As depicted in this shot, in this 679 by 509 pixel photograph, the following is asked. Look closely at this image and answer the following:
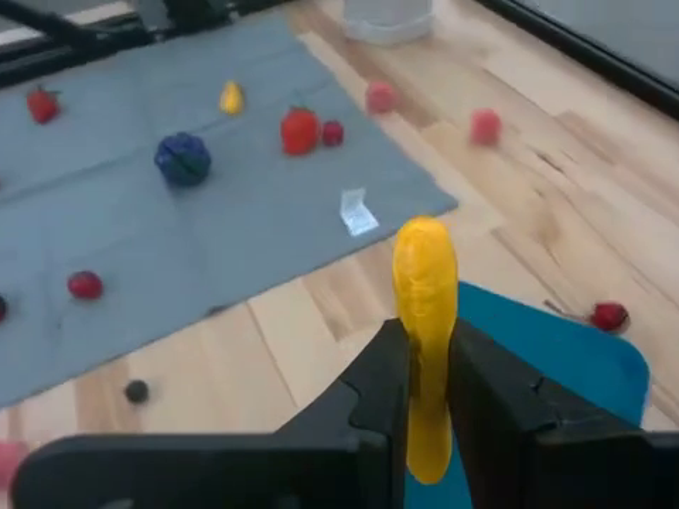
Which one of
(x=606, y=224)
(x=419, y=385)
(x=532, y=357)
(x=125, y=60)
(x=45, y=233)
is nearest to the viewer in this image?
(x=419, y=385)

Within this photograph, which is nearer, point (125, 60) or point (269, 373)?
point (269, 373)

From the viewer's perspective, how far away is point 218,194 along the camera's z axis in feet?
1.47

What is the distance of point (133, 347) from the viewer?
0.35m

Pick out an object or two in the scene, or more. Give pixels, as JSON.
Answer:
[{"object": "teal tub", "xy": [549, 371]}]

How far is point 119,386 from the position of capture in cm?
33.6

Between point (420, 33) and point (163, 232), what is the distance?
1.329ft

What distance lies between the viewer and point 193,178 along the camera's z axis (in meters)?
0.45

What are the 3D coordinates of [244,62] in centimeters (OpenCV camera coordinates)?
(-11.9, -24.2, 59.3)

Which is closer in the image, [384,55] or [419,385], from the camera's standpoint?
[419,385]

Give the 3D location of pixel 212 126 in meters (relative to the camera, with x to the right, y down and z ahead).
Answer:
(-0.137, -0.140, 0.516)

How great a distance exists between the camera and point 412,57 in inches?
21.95

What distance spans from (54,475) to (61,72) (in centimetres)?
73.2

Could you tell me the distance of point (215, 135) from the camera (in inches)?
19.85

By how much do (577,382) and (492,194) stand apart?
0.20 metres

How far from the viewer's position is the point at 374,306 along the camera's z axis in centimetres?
34.8

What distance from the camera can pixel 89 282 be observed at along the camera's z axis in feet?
1.25

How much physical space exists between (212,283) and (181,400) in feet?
0.32
